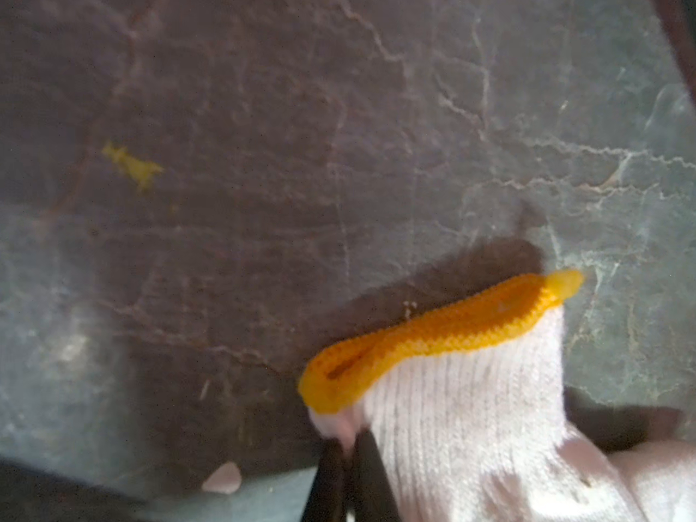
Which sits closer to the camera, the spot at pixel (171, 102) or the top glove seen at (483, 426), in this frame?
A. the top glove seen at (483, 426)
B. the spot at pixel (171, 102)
B.

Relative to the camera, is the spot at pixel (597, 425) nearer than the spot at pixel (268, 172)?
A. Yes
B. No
B.

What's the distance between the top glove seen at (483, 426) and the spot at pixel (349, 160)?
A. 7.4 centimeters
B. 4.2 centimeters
A.

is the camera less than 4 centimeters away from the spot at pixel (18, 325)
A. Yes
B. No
B.

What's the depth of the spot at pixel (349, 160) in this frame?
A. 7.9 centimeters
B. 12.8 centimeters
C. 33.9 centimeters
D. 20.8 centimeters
A.

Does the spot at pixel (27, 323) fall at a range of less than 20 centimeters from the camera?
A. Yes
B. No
A.

